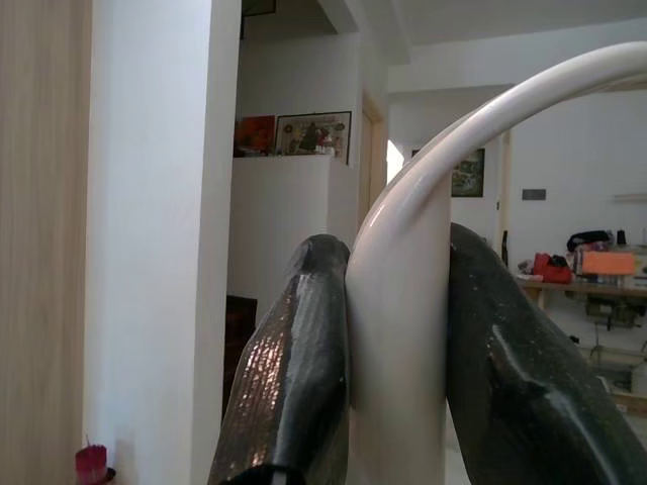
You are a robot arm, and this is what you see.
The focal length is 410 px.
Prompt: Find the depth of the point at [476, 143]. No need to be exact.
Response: 7 cm

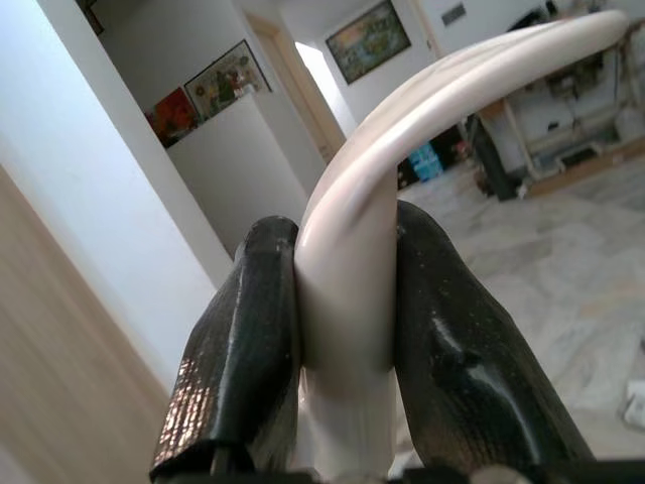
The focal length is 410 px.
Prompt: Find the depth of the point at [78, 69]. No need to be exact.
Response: 83 cm

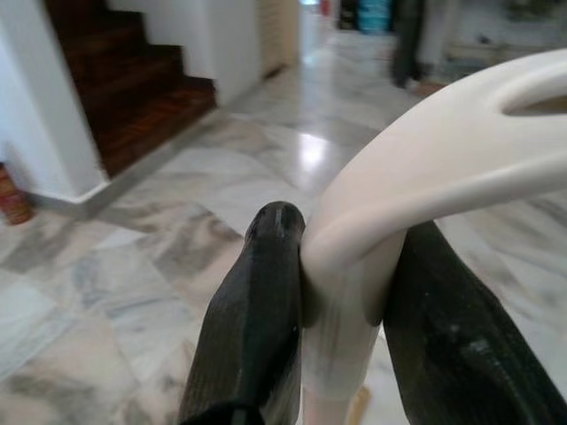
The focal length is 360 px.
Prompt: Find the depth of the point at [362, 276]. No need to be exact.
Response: 7 cm

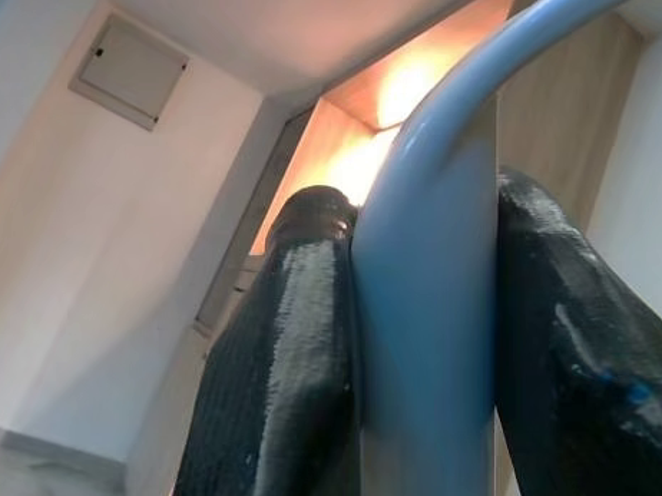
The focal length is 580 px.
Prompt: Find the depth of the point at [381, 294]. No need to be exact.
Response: 7 cm

